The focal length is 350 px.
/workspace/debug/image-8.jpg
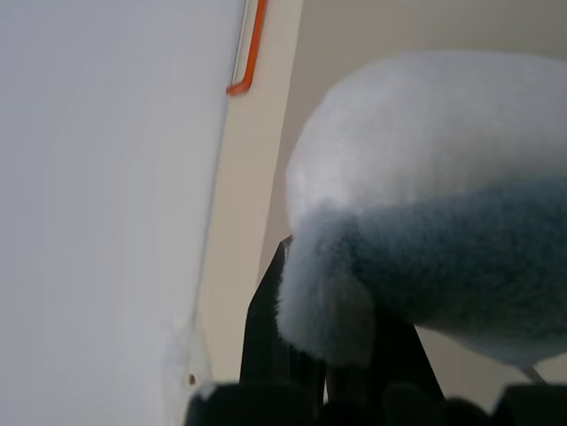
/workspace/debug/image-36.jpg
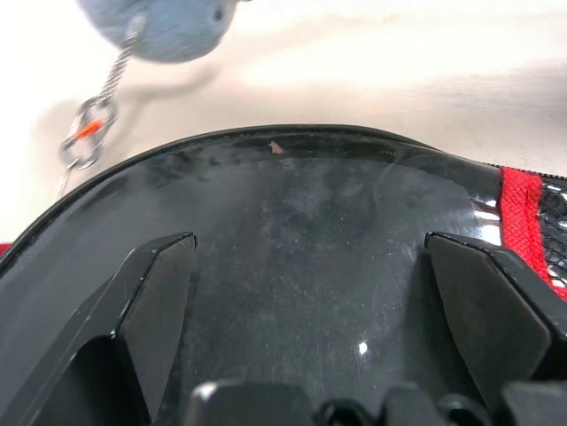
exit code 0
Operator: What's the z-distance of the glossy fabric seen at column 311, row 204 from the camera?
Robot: approximately 12.0 cm
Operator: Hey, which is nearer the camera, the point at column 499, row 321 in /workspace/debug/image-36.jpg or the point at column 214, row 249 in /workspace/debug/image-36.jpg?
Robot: the point at column 499, row 321 in /workspace/debug/image-36.jpg
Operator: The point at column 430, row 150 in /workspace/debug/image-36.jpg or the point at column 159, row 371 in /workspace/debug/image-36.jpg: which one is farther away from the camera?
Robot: the point at column 430, row 150 in /workspace/debug/image-36.jpg
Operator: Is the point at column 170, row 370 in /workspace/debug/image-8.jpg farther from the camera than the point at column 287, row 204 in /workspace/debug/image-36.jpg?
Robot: yes
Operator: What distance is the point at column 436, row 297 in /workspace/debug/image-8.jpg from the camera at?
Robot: approximately 6.4 cm
